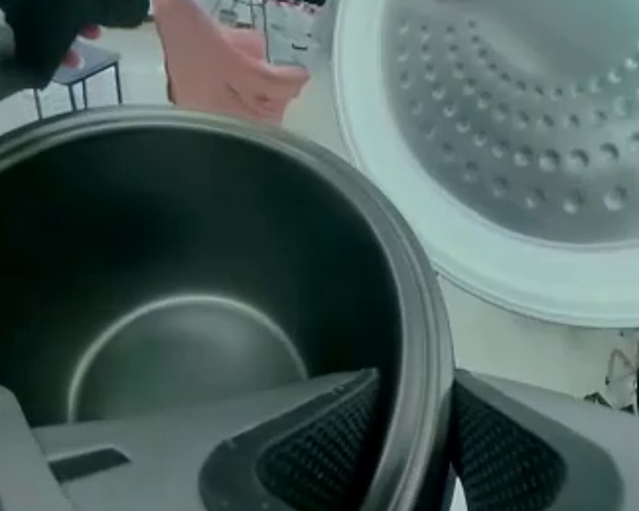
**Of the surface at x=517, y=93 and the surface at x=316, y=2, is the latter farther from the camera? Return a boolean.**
true

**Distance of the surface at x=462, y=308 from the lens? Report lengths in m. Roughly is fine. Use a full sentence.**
Measured from the camera, the surface at x=462, y=308 is 1.49 metres away.

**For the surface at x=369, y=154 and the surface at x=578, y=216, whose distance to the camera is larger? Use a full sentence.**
Ranking the surface at x=369, y=154 and the surface at x=578, y=216 by depth, the farther comes out as the surface at x=369, y=154.

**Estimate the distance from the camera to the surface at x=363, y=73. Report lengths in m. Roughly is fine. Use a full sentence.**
Looking through the camera, the surface at x=363, y=73 is about 0.14 metres away.

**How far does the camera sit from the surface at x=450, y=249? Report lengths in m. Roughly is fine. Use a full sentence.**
Along the camera's viewing axis, the surface at x=450, y=249 is 0.12 metres out.

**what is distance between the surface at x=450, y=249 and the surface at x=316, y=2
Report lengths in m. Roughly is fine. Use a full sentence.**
Going straight from the surface at x=450, y=249 to the surface at x=316, y=2 covers 3.24 metres.

